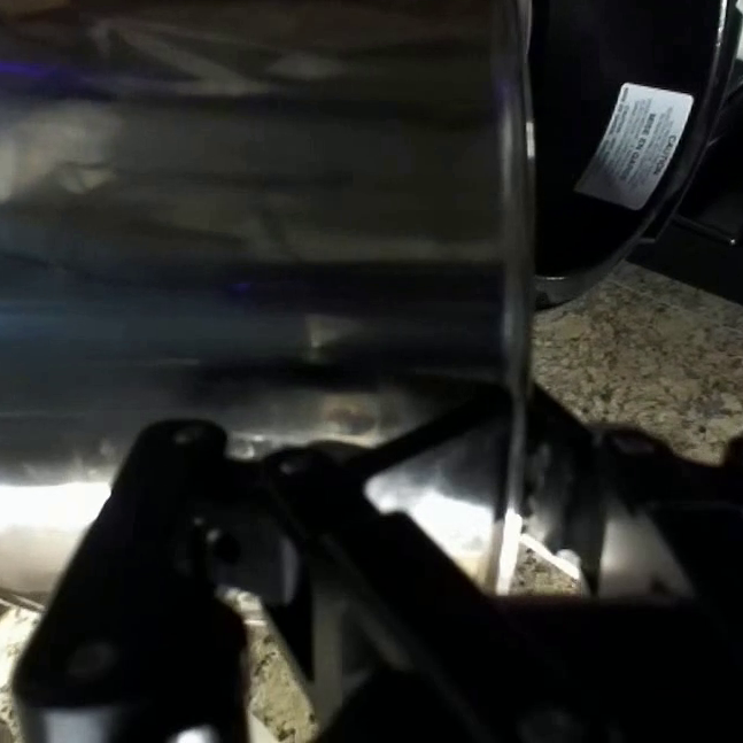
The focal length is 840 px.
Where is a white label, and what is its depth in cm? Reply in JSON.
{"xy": [636, 147], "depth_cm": 48.7}
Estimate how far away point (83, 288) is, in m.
0.14
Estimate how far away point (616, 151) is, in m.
0.49
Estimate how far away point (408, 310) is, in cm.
14.1
